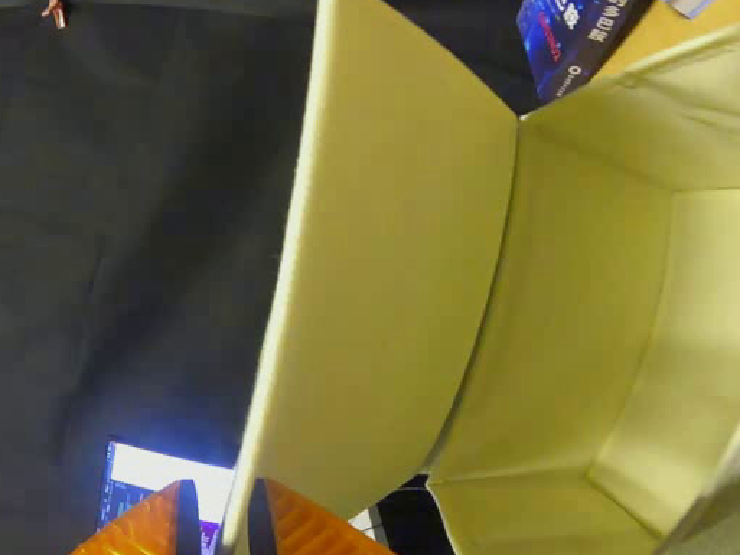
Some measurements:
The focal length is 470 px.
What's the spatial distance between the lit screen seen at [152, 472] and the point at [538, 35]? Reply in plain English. A string stretched from the lit screen seen at [152, 472] to the point at [538, 35] would measure 40.4 inches.
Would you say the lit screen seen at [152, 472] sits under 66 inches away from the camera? yes
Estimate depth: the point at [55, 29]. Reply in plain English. The z-distance from the camera to the point at [55, 29] is 36.6 inches.
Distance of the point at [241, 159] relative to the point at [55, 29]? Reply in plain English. The point at [55, 29] and the point at [241, 159] sit about 29.7 inches from each other.
